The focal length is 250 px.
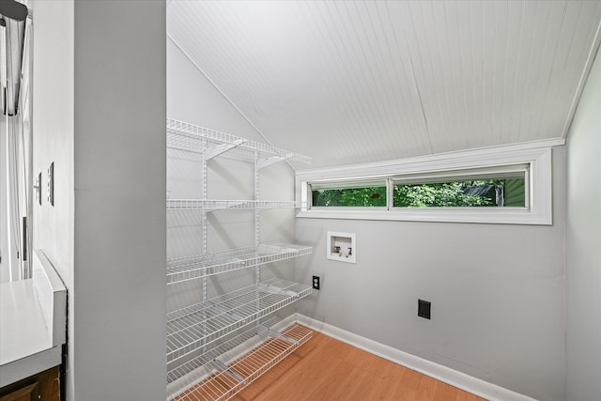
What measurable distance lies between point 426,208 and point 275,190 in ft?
4.17

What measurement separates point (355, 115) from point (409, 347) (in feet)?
5.63

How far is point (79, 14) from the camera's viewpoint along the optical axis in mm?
444

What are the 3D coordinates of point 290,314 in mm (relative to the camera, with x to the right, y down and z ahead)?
(-96, 1107, 2477)

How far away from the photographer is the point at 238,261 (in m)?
1.57

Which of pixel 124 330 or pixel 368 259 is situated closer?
pixel 124 330

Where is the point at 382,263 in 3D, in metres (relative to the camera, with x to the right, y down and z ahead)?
(0.66, 0.50, 2.03)

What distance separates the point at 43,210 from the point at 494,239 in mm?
2226

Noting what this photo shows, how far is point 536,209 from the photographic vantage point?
1.49m

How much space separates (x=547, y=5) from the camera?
2.98 ft

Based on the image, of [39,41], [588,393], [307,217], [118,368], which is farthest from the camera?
[307,217]

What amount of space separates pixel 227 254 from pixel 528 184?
204cm

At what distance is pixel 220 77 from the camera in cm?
175

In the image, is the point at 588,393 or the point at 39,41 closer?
the point at 39,41

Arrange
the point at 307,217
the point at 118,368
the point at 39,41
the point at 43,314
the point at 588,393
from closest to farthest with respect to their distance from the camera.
the point at 118,368
the point at 43,314
the point at 39,41
the point at 588,393
the point at 307,217

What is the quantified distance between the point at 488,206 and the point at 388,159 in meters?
0.74

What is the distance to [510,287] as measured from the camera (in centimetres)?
154

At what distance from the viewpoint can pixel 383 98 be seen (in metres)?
1.49

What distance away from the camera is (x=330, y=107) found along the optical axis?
1674mm

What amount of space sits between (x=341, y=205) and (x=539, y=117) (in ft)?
4.80

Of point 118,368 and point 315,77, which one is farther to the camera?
point 315,77

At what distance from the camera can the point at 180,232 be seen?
1.64 meters

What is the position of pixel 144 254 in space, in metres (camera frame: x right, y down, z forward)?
(-0.32, 0.11, 0.52)
